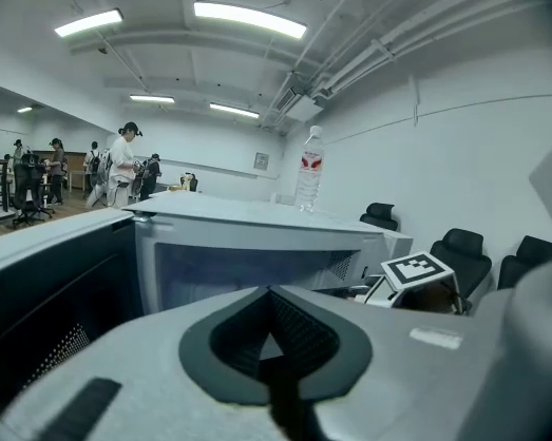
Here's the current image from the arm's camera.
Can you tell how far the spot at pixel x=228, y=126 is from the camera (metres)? That's 4.43 m.
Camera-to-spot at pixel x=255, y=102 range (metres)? About 3.73 m.
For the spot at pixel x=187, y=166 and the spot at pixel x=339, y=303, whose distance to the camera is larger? The spot at pixel x=187, y=166 is more distant.
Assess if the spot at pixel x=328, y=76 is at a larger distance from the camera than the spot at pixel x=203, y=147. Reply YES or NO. NO
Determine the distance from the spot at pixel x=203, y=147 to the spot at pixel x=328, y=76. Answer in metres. Just about 3.92 m.
